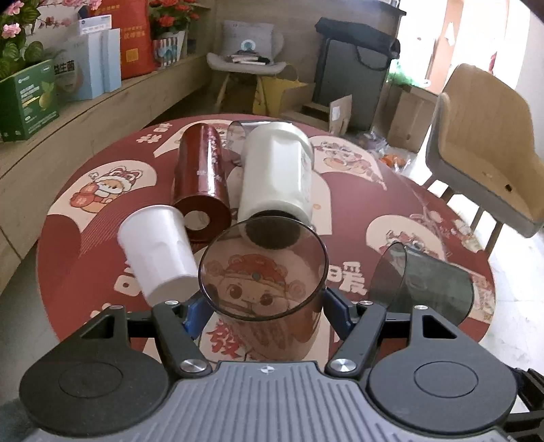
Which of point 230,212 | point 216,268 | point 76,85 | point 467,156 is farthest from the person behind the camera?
point 467,156

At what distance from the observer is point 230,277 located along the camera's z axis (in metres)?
0.142

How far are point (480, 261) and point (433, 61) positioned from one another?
3.866 m

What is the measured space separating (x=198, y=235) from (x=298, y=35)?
175.0 centimetres

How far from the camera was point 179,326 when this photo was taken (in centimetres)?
8.0

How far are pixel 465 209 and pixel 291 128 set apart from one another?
154.6 centimetres

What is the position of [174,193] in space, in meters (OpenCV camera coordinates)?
(-0.090, -0.036, 0.233)

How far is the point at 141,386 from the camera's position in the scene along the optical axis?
1.86 inches

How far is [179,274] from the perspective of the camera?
0.168 m

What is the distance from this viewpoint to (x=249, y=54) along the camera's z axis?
1.182 metres

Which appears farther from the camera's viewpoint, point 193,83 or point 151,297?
point 193,83

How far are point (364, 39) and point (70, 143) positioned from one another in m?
1.600

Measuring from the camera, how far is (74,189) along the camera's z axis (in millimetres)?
285

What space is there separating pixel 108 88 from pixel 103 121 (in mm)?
119

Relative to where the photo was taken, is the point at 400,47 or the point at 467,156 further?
the point at 400,47

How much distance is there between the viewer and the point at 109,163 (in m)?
0.340

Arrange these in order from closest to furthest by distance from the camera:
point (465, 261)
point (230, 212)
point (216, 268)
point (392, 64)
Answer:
point (216, 268) < point (230, 212) < point (465, 261) < point (392, 64)

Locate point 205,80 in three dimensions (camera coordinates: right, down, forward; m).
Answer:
(-0.445, -1.070, 1.545)

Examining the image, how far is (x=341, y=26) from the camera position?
1.129 meters

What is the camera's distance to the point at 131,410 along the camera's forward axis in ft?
0.127

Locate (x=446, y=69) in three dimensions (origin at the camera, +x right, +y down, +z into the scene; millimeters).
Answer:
(2665, -2402, 2480)

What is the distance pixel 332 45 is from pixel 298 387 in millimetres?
1708

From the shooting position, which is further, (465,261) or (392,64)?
(392,64)
